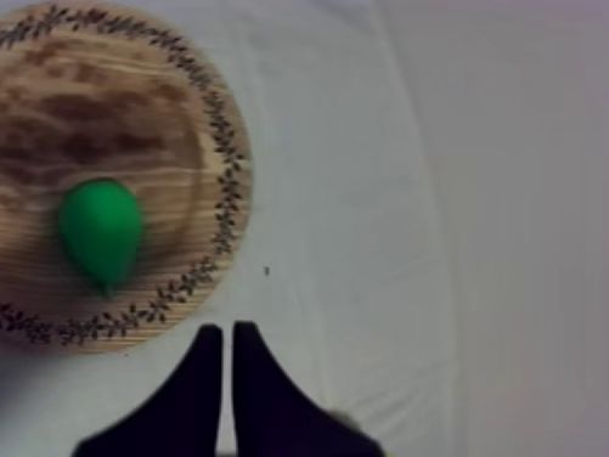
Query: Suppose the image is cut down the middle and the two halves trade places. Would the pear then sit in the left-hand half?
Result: no
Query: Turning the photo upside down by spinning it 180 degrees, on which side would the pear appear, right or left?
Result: right
